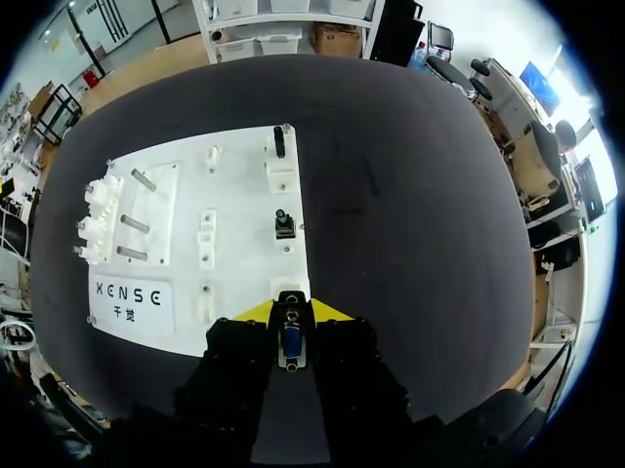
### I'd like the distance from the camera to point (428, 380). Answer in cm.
16

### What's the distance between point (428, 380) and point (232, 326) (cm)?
24

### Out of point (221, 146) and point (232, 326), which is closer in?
point (232, 326)

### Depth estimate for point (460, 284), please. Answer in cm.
19

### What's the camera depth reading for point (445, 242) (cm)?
21

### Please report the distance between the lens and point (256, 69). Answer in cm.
28

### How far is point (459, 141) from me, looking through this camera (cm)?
26

